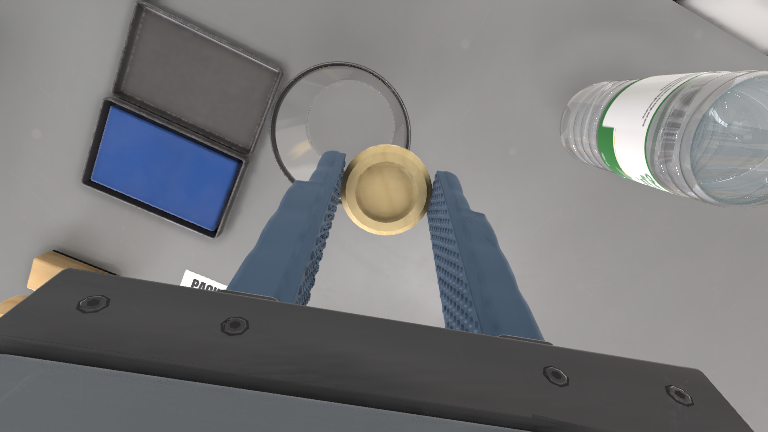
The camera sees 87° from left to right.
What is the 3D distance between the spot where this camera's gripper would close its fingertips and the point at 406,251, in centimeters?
14.7

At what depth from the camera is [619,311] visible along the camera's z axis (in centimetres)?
36.4

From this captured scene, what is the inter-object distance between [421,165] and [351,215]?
43mm

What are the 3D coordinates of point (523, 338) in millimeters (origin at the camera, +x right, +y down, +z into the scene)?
(33, 29, 96)

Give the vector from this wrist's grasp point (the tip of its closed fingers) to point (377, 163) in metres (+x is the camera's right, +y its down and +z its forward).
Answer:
(-0.005, -0.009, -0.010)

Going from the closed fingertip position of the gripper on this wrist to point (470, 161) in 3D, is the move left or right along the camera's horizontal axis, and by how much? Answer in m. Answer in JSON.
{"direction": "right", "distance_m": 0.068}

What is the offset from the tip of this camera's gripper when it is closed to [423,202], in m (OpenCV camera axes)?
(0.018, 0.010, -0.005)

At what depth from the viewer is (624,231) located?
0.343 m

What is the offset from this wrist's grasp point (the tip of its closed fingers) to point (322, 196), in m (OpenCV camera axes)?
(-0.025, 0.010, -0.057)

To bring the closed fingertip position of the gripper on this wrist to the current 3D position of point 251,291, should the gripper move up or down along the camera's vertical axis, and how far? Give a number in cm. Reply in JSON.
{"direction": "down", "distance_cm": 3.5}

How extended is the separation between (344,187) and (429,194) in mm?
43

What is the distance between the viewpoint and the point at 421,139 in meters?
0.320

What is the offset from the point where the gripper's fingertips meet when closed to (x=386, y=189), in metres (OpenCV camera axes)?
(0.000, 0.003, -0.002)

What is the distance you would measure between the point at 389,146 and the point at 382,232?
4.4cm

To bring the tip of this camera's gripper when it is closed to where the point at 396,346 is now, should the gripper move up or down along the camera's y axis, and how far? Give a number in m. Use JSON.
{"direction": "down", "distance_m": 0.041}

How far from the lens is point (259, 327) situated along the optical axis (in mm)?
71

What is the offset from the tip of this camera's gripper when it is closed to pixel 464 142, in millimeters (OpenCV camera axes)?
(62, -41, 113)

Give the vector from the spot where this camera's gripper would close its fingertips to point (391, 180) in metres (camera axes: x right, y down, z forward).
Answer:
(0.002, -0.001, -0.004)

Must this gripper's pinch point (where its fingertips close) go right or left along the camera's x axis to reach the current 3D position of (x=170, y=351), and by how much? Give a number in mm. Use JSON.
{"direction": "left", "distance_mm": 35}

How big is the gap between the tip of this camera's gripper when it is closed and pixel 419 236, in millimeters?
142
